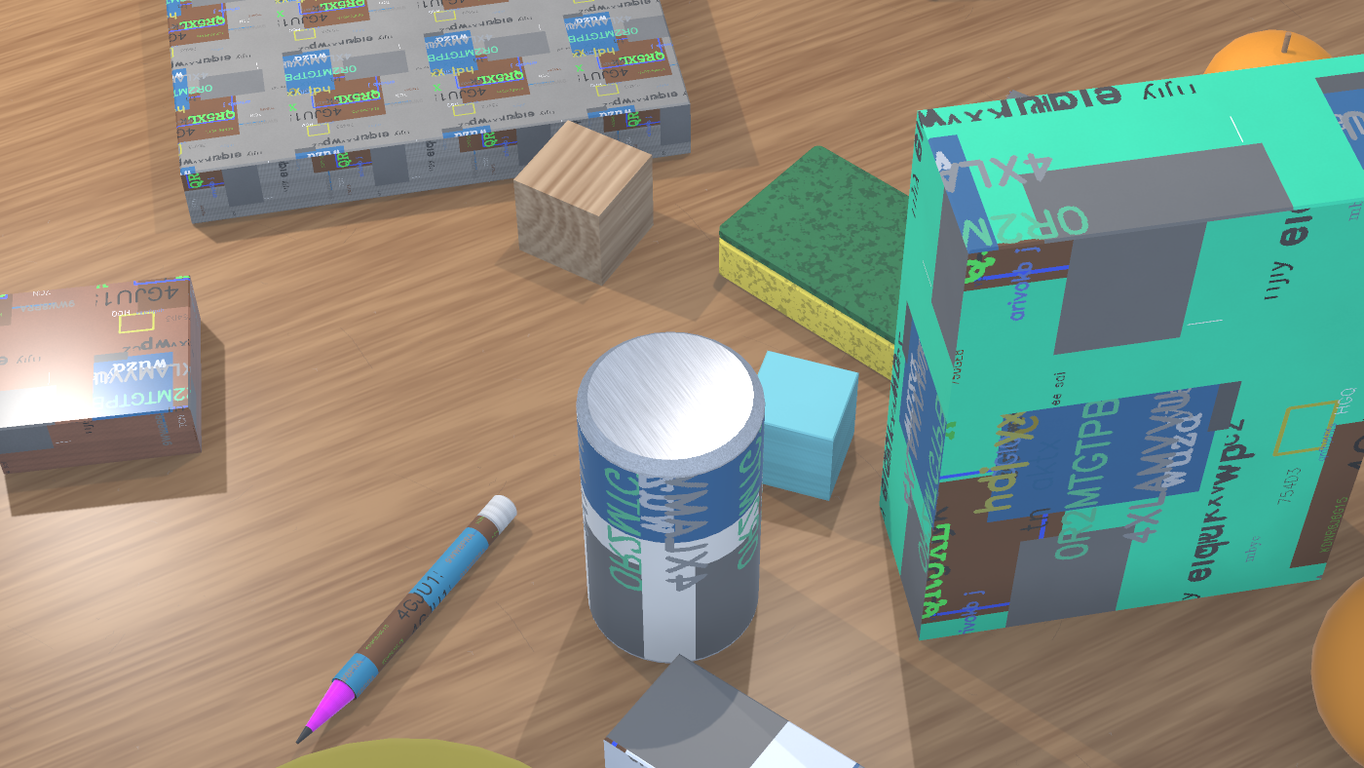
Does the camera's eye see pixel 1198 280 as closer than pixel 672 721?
Yes

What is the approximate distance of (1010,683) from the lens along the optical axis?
87.6 cm

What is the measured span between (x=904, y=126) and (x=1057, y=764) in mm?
342

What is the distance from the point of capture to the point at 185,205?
104.4 centimetres

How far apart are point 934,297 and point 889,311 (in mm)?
179

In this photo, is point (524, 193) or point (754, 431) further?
point (524, 193)

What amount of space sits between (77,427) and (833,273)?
315 millimetres

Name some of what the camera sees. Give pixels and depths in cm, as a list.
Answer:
- cube (585, 202): 98.3 cm
- box (99, 374): 94.1 cm

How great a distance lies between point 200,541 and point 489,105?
24.4cm

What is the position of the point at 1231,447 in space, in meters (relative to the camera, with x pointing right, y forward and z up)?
(0.196, 0.829, -0.023)

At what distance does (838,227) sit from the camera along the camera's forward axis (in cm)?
99.1

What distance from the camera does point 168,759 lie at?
857 mm

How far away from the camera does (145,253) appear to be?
102.4cm

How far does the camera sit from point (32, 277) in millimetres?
1016

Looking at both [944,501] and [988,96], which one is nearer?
[944,501]

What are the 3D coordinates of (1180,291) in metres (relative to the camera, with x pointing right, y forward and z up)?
(0.163, 0.758, 0.030)

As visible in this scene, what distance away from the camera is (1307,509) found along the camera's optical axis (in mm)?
867

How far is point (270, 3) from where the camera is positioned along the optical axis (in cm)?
108.5
